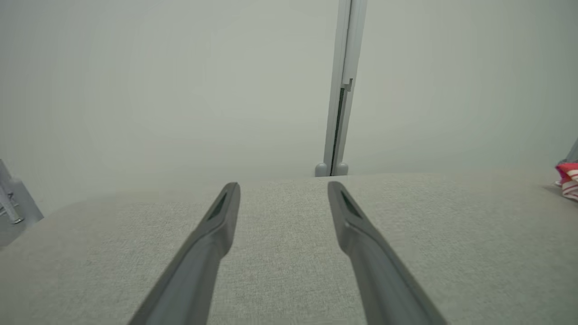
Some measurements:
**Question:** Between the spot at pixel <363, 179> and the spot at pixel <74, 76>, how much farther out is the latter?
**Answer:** Roughly 12.1 centimeters.

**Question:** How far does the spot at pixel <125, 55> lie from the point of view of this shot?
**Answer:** Roughly 53.1 centimeters.

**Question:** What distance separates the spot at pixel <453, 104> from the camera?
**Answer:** Roughly 70.1 centimeters.

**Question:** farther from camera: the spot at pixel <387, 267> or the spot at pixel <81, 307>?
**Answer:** The spot at pixel <81, 307>.

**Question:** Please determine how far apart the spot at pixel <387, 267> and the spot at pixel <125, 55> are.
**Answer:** Roughly 72.0 centimeters.

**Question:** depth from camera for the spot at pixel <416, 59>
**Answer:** Roughly 62.4 centimeters.

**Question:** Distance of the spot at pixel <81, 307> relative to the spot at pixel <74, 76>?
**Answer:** Roughly 62.7 centimeters.

